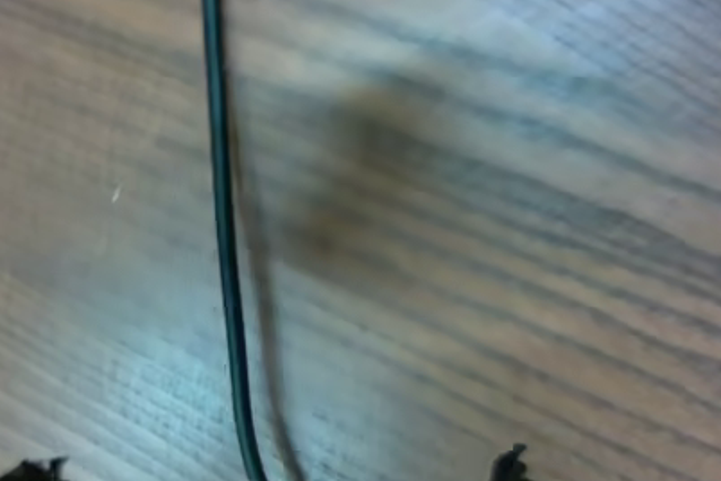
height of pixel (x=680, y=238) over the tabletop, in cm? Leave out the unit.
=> 0.0
